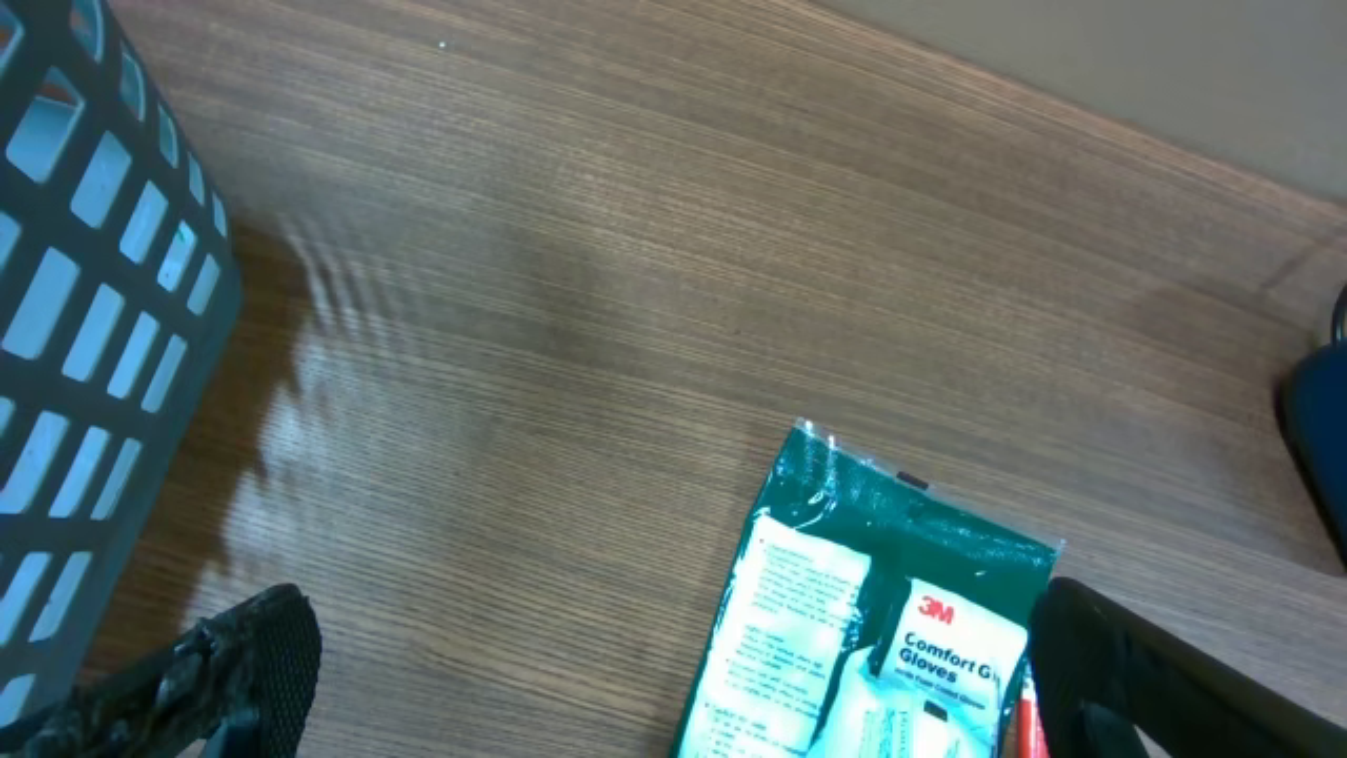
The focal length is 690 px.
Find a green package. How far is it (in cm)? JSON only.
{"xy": [863, 660], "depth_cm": 28.1}
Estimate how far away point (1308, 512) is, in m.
0.355
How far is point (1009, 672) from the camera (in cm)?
28.9
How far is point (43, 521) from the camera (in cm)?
18.7
